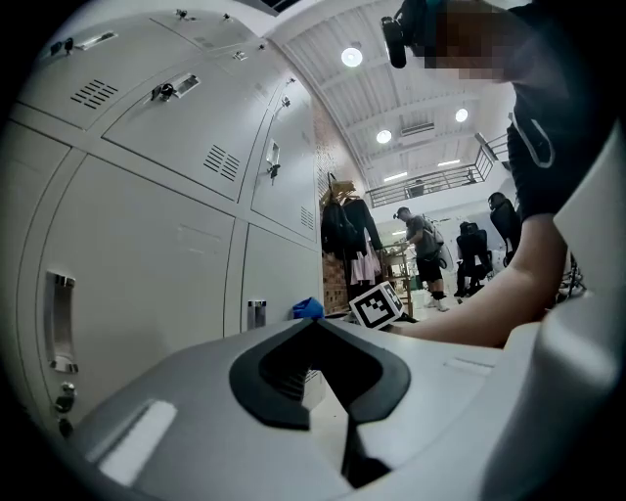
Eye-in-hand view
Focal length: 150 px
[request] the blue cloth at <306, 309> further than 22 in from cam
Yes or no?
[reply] No
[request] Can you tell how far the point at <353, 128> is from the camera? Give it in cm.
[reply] Roughly 388.6 cm
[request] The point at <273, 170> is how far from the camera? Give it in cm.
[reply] Roughly 33.0 cm
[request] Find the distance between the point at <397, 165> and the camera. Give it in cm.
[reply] Roughly 443.0 cm
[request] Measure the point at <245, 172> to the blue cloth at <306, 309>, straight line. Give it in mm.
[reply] Roughly 325 mm
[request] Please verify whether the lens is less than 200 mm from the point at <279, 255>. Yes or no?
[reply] No
